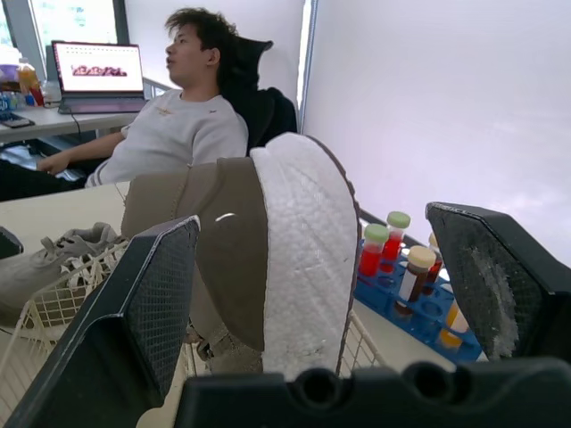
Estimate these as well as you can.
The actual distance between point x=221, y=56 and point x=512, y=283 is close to 118.9 centimetres.
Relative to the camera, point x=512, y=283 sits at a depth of 6.7 centimetres.
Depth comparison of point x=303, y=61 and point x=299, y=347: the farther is point x=303, y=61.
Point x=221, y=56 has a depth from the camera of 110.6 centimetres.
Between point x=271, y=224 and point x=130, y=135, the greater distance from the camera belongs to point x=130, y=135.
